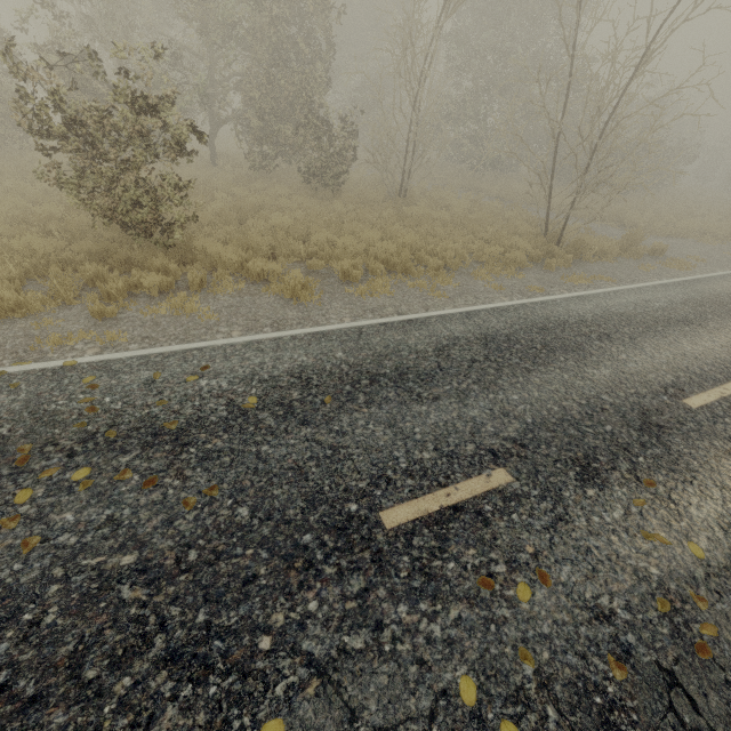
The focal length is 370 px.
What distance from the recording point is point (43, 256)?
7.36 meters

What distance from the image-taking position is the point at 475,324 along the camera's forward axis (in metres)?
6.83

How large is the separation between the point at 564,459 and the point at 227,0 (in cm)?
1699

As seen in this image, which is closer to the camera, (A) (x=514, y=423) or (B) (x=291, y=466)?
(B) (x=291, y=466)

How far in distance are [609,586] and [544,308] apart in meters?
5.94

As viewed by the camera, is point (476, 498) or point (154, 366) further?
point (154, 366)

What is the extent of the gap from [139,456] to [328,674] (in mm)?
2592

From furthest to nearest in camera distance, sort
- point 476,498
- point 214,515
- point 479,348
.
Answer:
1. point 479,348
2. point 476,498
3. point 214,515

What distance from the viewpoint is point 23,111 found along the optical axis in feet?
21.4

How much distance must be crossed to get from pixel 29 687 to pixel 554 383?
6.00m

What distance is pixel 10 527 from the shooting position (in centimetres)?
291

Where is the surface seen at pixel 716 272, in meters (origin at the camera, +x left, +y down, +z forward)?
(-11.31, -3.00, 11.77)

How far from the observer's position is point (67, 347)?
5301 mm

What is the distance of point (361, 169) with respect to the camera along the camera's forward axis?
20484 millimetres

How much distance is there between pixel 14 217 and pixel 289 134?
9055 millimetres

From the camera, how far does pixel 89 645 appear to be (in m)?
2.36

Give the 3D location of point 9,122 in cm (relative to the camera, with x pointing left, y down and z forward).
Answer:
(1408, -960, 1446)

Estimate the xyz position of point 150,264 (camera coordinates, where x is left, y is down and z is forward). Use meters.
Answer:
(4.27, -2.01, 7.25)

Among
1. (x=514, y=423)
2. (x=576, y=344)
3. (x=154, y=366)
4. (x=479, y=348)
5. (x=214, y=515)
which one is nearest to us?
(x=214, y=515)

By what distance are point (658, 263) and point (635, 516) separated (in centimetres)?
1242

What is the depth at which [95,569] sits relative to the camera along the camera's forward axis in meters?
2.73

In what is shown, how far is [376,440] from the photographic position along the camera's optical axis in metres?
4.09

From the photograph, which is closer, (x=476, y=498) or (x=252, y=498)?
(x=252, y=498)
